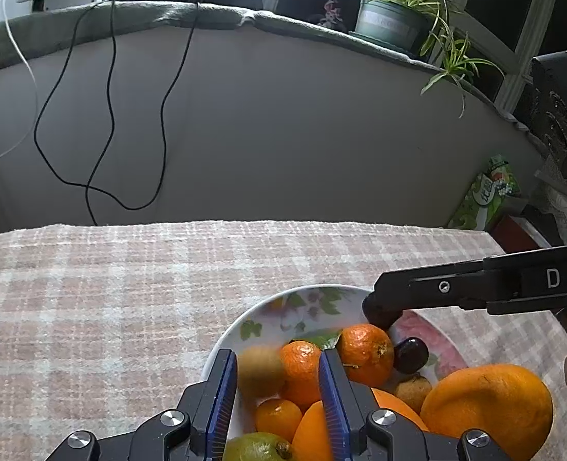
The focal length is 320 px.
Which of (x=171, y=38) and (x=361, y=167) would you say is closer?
(x=171, y=38)

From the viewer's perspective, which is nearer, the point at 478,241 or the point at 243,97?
the point at 478,241

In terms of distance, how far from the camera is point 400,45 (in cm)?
53.6

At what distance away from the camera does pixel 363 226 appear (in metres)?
0.34

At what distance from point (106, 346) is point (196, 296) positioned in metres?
0.07

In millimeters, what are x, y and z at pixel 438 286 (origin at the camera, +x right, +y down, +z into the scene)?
(67, 22, 122)

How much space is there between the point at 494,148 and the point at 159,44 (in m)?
0.86

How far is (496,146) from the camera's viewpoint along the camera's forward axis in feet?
2.43

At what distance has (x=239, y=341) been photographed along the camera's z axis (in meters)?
0.16

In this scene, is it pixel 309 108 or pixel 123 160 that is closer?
pixel 123 160

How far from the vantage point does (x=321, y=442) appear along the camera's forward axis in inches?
3.91

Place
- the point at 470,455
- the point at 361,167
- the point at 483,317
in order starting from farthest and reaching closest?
the point at 361,167, the point at 483,317, the point at 470,455

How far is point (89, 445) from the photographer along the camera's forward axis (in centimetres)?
5.5

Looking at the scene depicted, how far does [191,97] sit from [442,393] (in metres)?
0.49

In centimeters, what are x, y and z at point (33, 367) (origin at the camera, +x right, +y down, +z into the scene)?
(-15.1, 7.5, 13.2)

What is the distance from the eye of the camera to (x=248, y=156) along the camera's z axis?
0.56 m

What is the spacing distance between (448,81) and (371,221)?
397mm

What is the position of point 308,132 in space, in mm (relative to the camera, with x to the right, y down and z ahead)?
(46, -182, 564)

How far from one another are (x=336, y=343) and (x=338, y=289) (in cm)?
4.4

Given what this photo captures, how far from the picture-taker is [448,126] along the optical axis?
2.124 feet

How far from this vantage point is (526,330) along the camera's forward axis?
272 mm

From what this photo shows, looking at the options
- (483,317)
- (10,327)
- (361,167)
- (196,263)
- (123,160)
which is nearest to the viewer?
(10,327)

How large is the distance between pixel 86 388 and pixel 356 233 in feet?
0.91
